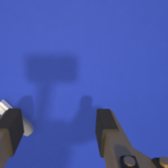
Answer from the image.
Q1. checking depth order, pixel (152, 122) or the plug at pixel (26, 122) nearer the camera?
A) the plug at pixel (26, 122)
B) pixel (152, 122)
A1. A

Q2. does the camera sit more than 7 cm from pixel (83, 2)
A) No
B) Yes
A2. B

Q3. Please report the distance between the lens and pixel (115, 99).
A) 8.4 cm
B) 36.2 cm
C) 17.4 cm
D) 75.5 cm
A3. C

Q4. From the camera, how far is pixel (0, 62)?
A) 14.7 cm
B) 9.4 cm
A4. A

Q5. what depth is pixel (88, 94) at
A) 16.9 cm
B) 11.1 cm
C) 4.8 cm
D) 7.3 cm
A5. A

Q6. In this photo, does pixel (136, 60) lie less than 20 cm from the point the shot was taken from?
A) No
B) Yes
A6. B

